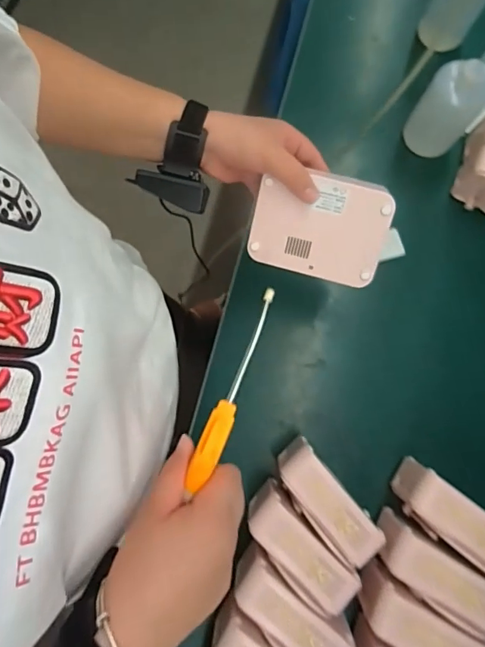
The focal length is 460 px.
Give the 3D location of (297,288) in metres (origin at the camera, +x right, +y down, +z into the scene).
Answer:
(0.085, -0.066, 0.716)

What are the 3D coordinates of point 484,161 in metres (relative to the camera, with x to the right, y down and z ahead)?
(0.315, -0.217, 0.569)

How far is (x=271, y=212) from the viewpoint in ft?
1.428

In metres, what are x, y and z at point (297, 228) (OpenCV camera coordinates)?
(0.053, -0.099, 0.439)

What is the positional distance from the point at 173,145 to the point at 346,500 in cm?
41.5

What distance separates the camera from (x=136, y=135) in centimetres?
39.6

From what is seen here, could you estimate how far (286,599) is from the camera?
0.520 meters

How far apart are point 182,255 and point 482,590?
0.890 m

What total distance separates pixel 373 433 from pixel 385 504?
9.2cm

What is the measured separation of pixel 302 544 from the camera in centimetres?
54.0

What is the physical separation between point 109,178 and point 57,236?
900mm

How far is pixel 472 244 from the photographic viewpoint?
2.231 ft

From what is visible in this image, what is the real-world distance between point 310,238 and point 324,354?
0.837ft

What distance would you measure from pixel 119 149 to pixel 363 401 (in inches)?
19.09

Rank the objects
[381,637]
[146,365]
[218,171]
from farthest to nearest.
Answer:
[381,637] → [218,171] → [146,365]

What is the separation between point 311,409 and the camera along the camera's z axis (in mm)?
647

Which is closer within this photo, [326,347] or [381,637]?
[381,637]

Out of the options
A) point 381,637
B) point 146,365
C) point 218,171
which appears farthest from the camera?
point 381,637

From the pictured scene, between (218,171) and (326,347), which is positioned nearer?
(218,171)

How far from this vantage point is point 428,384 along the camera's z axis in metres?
0.700

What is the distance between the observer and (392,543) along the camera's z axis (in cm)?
55.0

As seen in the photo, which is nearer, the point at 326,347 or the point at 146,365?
the point at 146,365

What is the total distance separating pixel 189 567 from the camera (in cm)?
34.8
